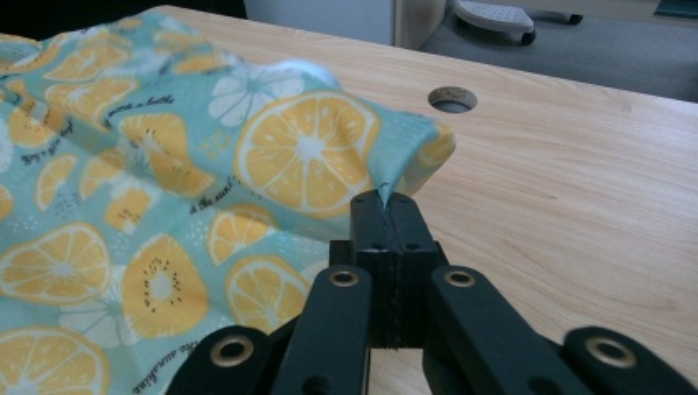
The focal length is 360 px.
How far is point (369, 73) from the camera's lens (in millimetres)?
410

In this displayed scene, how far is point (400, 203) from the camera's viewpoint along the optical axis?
0.116m

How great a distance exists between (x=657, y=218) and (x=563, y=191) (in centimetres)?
6.1

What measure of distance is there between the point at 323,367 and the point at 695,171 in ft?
1.179

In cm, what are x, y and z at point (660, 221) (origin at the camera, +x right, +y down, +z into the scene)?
(21.9, 1.7, 24.8)

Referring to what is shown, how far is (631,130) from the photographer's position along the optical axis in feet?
1.034

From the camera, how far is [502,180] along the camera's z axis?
0.284m

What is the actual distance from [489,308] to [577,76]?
1.682 metres

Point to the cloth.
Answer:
(204, 190)

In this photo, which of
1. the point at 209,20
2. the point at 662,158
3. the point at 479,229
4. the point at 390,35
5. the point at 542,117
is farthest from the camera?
the point at 390,35

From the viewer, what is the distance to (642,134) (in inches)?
12.24

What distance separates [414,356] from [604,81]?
160.4cm

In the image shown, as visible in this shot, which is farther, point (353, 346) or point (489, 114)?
point (489, 114)

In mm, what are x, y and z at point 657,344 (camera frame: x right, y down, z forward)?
(169, 81, 194)

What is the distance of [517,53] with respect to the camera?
1.555 meters

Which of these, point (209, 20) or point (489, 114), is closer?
point (489, 114)

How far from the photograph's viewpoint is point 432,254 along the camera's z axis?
0.080 m

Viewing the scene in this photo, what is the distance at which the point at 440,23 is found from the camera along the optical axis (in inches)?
71.38
